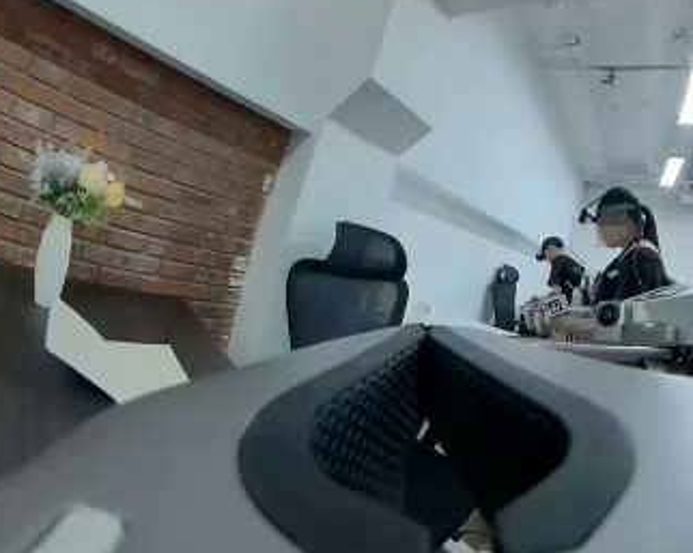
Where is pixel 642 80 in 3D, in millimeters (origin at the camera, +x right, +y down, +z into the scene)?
(2674, -1633, 1804)

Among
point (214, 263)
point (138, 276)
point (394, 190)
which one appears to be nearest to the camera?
point (138, 276)

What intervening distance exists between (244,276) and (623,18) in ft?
9.733

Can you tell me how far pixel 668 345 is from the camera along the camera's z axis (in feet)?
0.478

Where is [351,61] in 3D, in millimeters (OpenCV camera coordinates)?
(-9, -711, 937)

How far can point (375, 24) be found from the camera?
87.7cm

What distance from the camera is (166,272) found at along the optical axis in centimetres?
103.6

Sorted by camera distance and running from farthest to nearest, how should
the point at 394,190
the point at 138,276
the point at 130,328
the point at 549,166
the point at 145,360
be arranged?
the point at 549,166, the point at 394,190, the point at 138,276, the point at 130,328, the point at 145,360

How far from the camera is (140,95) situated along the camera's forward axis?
794mm

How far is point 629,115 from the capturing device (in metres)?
2.351

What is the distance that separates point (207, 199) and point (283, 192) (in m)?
0.252

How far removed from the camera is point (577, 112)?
8.735ft

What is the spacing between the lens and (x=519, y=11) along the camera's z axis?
166.8 cm

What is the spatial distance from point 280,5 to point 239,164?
54.4cm

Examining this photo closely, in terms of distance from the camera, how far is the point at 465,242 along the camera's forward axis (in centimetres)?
235.2

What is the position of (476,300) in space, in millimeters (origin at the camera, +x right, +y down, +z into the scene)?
(1092, 240, 2697)

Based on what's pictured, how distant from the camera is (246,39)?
78.9 centimetres

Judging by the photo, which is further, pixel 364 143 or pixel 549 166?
pixel 549 166

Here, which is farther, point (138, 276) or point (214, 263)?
point (214, 263)

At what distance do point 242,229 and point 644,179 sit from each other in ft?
18.216

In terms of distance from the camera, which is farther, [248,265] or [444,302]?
[444,302]

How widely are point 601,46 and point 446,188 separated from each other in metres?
2.001

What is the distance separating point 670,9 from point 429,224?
2.425 m
